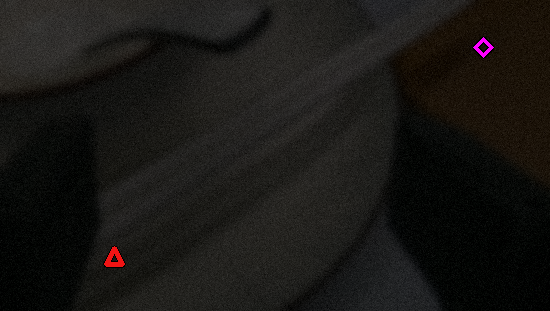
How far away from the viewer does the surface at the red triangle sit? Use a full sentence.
The camera sees the surface at the red triangle at a depth of 0.166 m.

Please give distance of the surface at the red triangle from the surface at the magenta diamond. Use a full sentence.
The distance separating the surface at the red triangle and the surface at the magenta diamond is roughly 0.167 m.

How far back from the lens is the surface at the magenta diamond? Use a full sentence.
The camera's distance to the surface at the magenta diamond comes out to 0.226 m.

